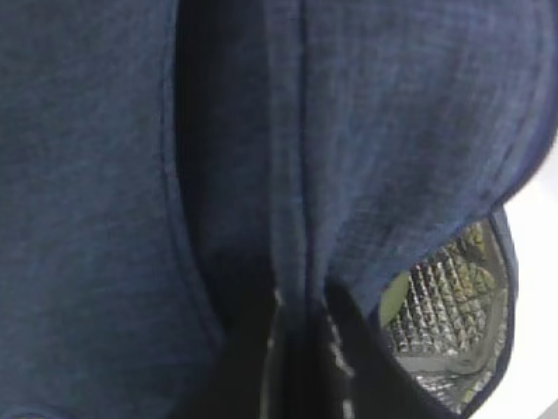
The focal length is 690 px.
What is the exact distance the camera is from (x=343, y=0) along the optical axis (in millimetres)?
98

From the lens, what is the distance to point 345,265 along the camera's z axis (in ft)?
0.368

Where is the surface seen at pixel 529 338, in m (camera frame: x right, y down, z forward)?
(0.158, 0.081, 0.446)

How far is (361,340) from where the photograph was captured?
0.319ft

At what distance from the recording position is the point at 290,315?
0.102 m

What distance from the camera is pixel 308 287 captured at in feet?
0.335

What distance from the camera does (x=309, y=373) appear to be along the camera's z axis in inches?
3.95

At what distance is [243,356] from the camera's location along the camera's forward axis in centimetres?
9.3

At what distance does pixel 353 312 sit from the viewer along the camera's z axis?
0.106m

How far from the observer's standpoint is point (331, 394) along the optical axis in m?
0.089
